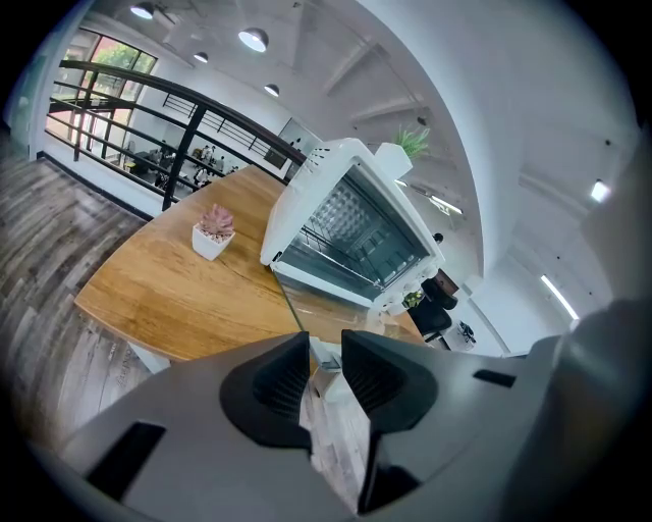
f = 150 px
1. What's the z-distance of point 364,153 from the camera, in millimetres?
181 mm
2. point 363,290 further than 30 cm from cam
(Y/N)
Y
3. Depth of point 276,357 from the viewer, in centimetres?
6.6 cm
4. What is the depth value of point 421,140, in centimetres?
20.6 cm
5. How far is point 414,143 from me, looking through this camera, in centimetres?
20.7 cm
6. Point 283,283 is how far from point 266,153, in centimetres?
616.1 cm
